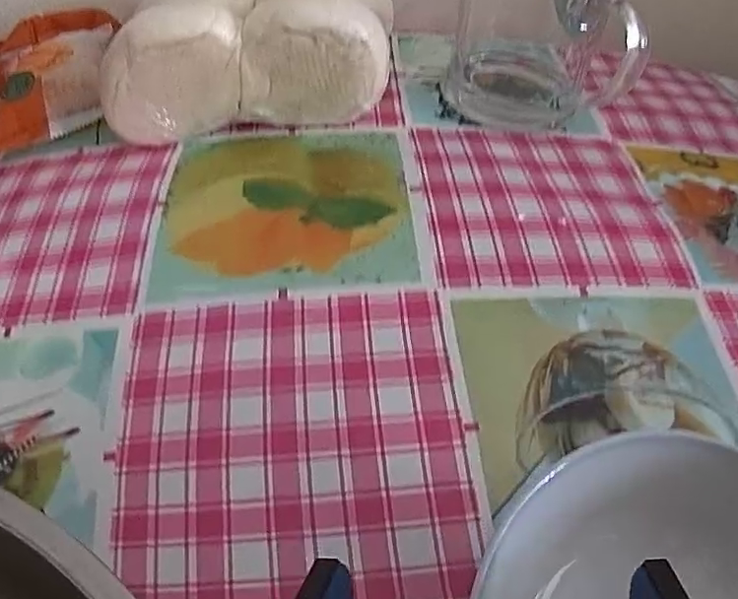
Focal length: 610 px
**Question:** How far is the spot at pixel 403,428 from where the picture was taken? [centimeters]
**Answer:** Close to 20.1 centimeters.

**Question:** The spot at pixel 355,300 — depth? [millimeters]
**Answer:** Somewhere near 237 millimeters.

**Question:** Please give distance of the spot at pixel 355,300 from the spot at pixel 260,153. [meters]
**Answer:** Roughly 0.110 meters in a straight line.

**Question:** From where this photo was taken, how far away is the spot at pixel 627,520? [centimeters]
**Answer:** The depth is 14.6 centimeters.

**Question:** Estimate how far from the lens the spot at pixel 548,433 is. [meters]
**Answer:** Estimated at 0.200 meters.

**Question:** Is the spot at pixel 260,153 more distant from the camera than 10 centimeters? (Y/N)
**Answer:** Y

